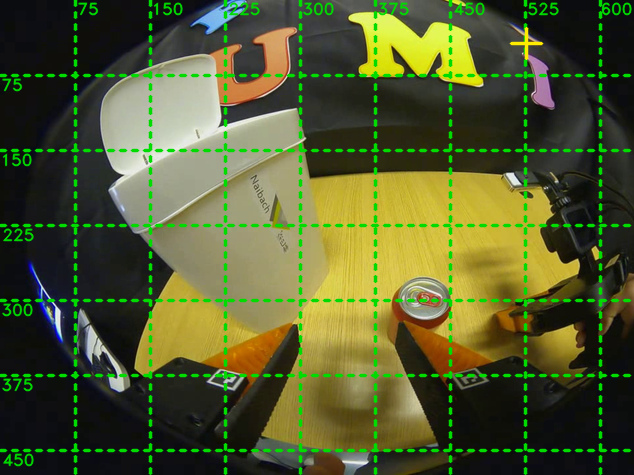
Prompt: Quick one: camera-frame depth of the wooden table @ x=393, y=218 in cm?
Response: 41.5 cm.

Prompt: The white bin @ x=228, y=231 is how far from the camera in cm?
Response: 16.7 cm.

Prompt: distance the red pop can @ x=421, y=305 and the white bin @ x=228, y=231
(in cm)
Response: 18.1 cm.

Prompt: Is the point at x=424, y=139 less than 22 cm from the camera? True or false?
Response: False.

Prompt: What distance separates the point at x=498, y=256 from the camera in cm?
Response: 26.6 cm.

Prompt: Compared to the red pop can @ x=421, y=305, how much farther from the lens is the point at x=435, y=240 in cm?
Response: 18.1 cm.

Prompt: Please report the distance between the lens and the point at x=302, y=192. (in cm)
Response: 23.4 cm.

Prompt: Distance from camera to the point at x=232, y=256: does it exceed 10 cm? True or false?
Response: True.

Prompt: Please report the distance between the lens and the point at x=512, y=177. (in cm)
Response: 14.8 cm.

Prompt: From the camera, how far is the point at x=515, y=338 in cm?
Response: 15.7 cm.

